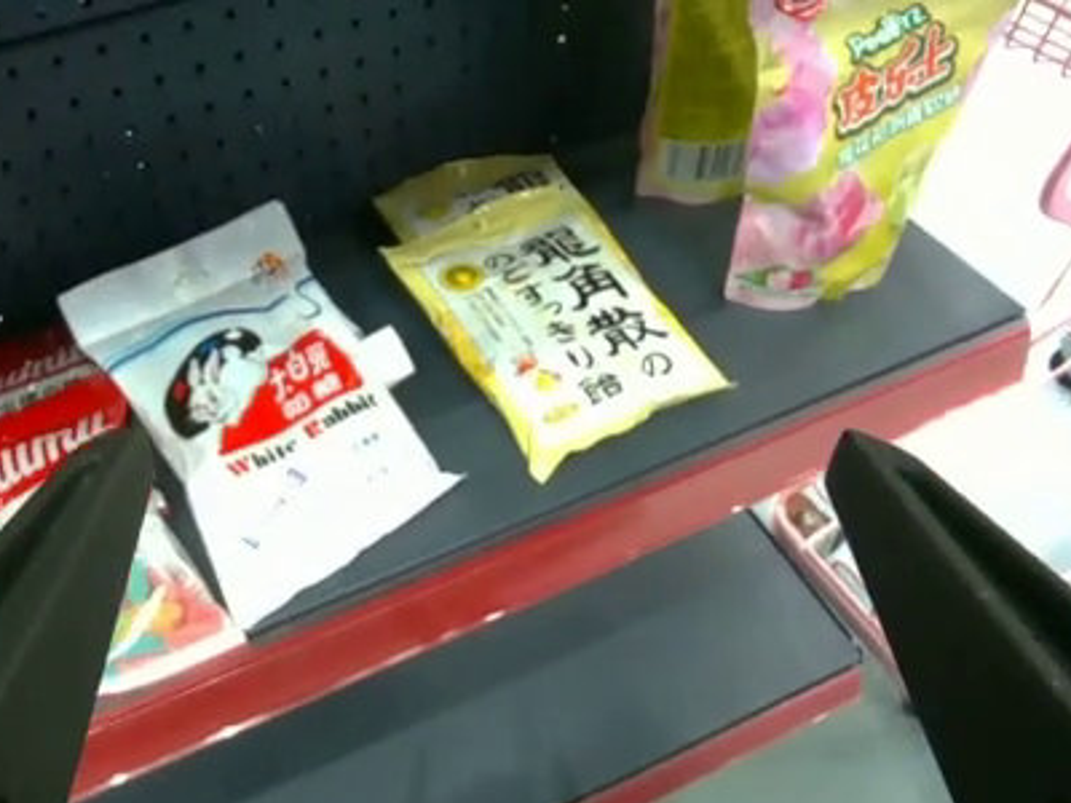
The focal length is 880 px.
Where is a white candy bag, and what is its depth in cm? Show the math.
Location: (212, 330)
Edge pixels: (166, 455), (360, 346)
Apparent size = sqrt((360 - 166)^2 + (455 - 346)^2) = 223 px
Physical size: about 12.0 cm
Depth = focal length * physical size / apparent size = 880 * 12.0 / 223 = 47.4 cm
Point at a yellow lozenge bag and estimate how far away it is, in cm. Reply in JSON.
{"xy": [577, 351], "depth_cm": 50.4}
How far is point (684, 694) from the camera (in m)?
0.82
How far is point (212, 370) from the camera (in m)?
0.48
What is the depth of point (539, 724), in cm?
81.3
